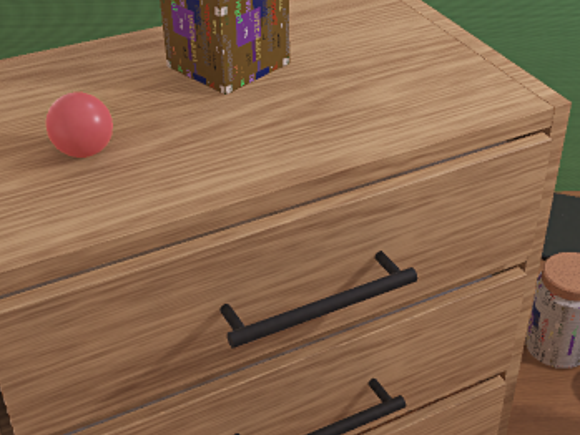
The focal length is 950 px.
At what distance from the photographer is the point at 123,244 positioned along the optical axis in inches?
23.13

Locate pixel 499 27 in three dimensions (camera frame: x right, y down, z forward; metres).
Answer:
(0.295, -0.268, 1.343)

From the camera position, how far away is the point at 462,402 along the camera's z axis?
84.0 centimetres

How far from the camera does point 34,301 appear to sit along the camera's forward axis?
0.56 m

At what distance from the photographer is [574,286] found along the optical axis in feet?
3.23

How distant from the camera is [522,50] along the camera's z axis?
1.36 m

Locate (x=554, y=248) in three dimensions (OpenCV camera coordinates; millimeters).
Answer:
(343, 39, 1214)

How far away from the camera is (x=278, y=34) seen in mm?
738

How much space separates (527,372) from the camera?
1.04m

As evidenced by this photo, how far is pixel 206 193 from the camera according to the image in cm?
61.9

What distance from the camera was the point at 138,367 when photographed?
2.069ft
